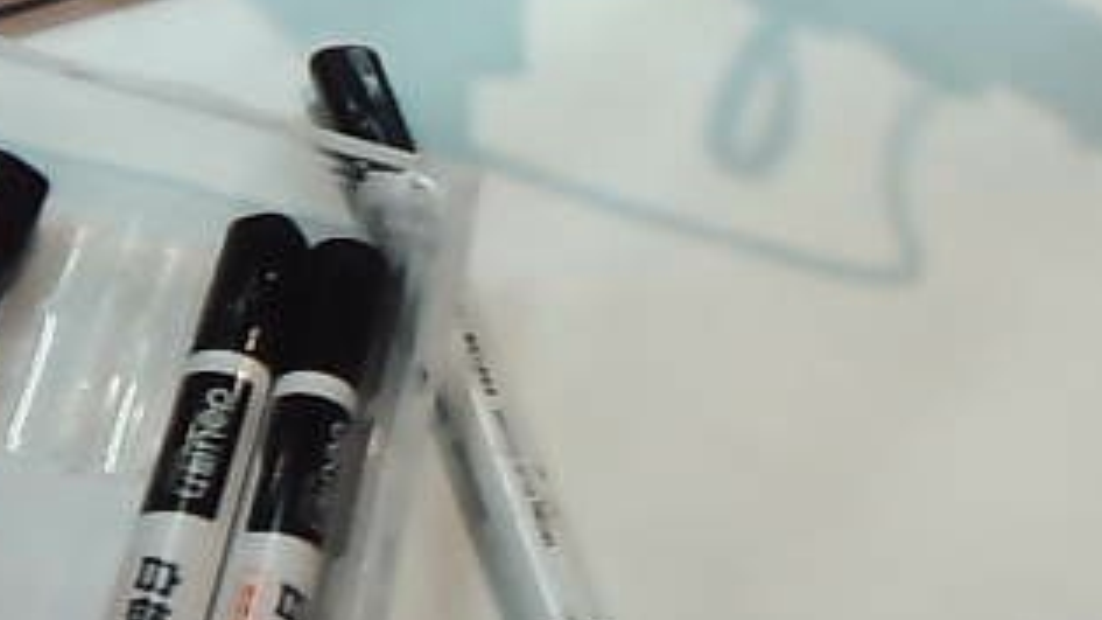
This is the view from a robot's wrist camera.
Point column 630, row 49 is 0.000 metres above the work surface.
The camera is 0.276 metres above the work surface.
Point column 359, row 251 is 0.017 metres above the work surface.
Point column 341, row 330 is 0.017 metres above the work surface.
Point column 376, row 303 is 0.016 metres above the work surface.
